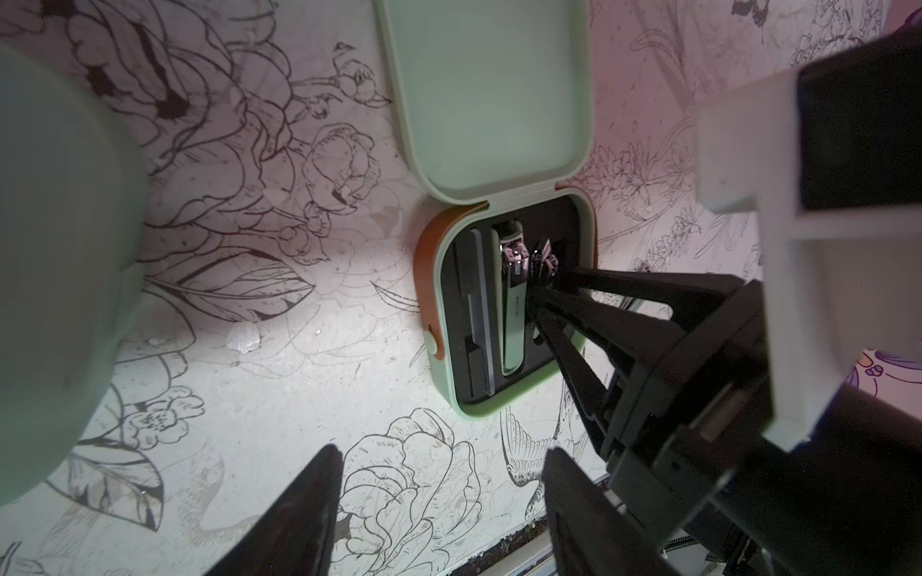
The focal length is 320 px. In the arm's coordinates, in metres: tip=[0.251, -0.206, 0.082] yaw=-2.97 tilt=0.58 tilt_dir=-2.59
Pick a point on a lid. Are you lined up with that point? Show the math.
Lid: pixel (491, 78)
Going straight down, the gripper lands at: (367, 361)
Error right in the image: about 0.063 m
Error up in the image: about 0.120 m
Image right, in the arm's axes = (cos(yaw), sin(yaw)) = (cos(-2.97), sin(-2.97)) = (-0.985, -0.171)
Image up, in the arm's axes = (-sin(yaw), cos(yaw)) = (0.171, -0.985)
Move = error right * image right + error up * image up = 0.063 * (-0.985, -0.171) + 0.120 * (0.171, -0.985) = (-0.042, -0.129) m
Goal = tip + move = (0.251, -0.206) + (-0.042, -0.129) = (0.209, -0.335) m
Length of the move = sqrt((-0.042)^2 + (-0.129)^2) = 0.136 m
Lined up (within 0.02 m)? 0.136 >= 0.02, so no
